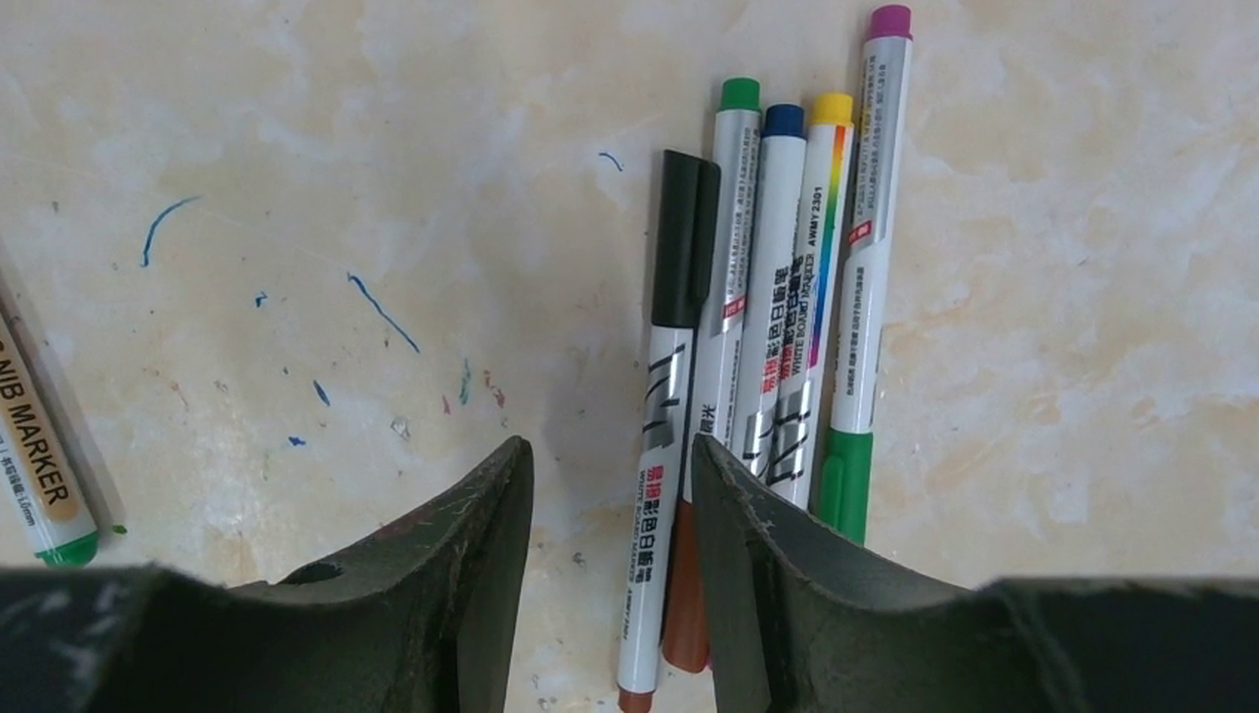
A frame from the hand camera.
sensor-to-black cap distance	14.7 cm
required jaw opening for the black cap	1.3 cm
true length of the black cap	3.9 cm
